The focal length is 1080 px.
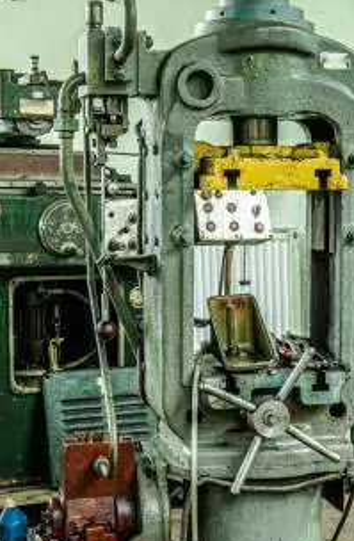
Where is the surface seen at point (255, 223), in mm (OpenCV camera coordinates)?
(170, -103, 2359)

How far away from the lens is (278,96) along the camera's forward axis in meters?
2.32

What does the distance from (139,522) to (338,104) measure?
1.01 meters

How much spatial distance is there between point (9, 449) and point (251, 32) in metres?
1.97

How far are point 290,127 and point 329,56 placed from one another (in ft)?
8.58

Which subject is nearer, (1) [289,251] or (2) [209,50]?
(2) [209,50]

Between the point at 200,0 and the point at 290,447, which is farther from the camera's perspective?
the point at 200,0

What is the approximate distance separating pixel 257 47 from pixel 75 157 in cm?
180

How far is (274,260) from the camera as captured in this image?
16.0 ft

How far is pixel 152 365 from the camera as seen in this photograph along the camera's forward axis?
2.41 meters

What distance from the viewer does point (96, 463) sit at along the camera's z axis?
93.5 inches

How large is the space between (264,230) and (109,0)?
3.20 meters

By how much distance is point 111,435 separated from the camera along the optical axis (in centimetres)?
237

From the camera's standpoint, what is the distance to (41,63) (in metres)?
5.51

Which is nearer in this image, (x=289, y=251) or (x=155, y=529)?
(x=155, y=529)

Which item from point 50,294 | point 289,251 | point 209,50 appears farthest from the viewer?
point 289,251

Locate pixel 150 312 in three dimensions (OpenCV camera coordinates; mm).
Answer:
(-60, 93, 2408)

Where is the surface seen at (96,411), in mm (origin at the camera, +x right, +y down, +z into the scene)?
(-280, 494, 3764)

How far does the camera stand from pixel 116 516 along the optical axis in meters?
2.37

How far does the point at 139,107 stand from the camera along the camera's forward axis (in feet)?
17.1

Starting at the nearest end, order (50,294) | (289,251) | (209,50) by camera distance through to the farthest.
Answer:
1. (209,50)
2. (50,294)
3. (289,251)

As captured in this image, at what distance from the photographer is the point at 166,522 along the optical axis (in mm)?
2327

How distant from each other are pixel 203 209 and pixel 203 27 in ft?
1.33
